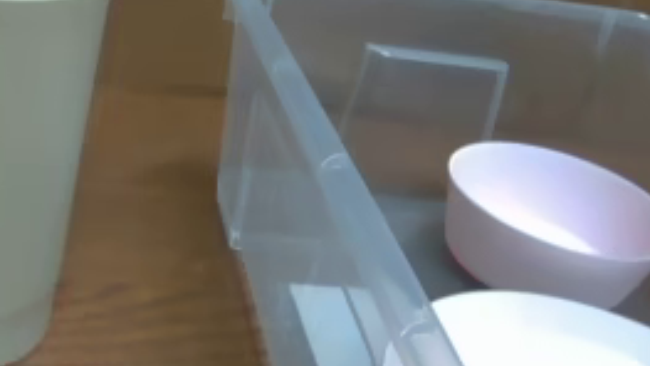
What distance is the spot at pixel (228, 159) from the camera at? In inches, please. 17.7 in
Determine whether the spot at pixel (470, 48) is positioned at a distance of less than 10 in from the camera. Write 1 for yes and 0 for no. 0
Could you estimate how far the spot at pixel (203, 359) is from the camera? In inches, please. 14.1 in
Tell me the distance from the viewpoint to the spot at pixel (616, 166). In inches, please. 21.6 in
